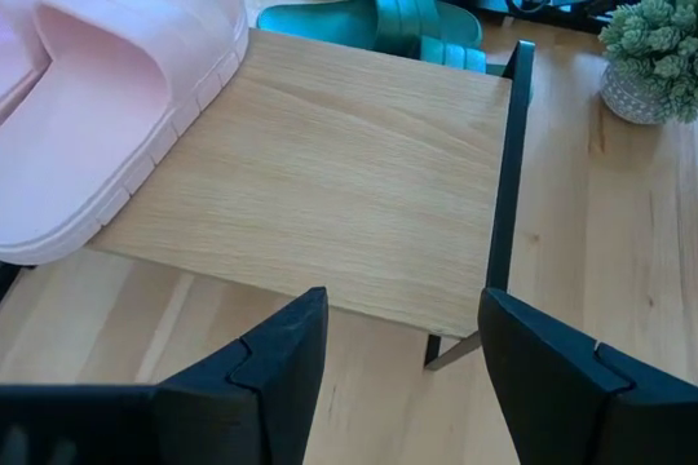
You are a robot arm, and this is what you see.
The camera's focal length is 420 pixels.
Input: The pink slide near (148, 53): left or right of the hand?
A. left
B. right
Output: A
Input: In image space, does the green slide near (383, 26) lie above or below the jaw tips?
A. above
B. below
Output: A
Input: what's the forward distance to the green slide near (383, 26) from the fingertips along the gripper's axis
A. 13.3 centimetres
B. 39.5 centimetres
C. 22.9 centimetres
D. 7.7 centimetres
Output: B
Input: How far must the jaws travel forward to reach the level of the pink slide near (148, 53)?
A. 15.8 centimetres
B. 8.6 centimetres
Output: A
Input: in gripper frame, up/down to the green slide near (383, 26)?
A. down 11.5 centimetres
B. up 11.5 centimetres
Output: B
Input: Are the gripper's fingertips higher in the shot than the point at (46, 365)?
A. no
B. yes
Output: B
